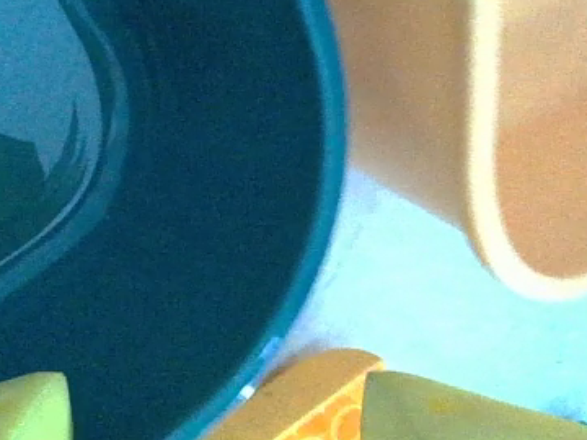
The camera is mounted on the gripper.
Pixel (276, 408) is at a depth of 18.4 cm.
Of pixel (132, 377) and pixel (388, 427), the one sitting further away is pixel (132, 377).
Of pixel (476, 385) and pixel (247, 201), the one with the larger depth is pixel (476, 385).
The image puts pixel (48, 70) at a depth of 13.6 cm.
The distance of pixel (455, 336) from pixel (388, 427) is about 17.0 cm.
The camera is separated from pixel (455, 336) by 24.9 cm.
